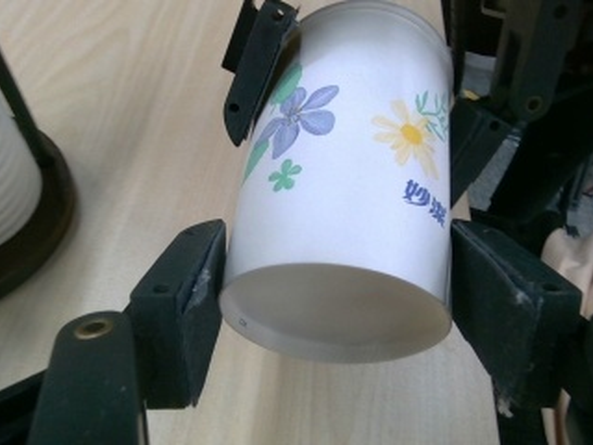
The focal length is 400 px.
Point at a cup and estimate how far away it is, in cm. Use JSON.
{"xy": [351, 203], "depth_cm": 7.2}
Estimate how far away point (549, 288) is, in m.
0.07
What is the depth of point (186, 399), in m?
0.07
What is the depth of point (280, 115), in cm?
8.8
